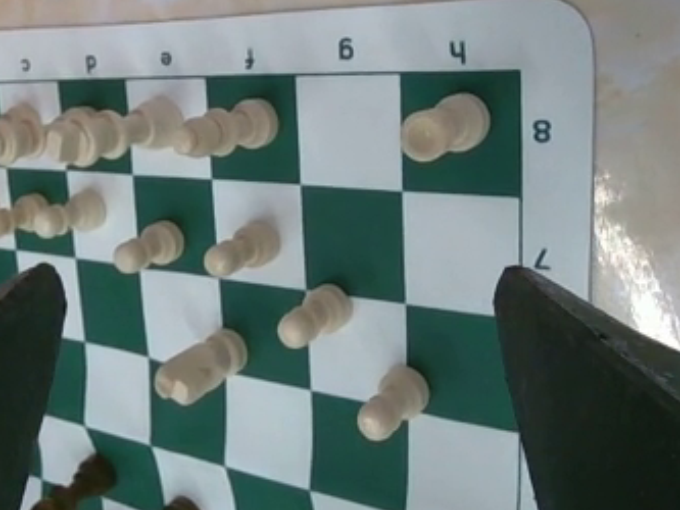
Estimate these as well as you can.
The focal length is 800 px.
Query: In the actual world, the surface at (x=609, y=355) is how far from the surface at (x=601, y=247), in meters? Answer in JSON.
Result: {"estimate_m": 0.131}
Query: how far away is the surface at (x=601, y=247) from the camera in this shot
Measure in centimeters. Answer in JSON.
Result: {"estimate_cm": 22.8}
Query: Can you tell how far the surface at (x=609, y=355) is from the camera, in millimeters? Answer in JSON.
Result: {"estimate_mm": 104}
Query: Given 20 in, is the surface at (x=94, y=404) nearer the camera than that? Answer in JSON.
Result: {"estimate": true}
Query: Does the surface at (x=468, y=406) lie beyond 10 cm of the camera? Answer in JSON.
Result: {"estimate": true}
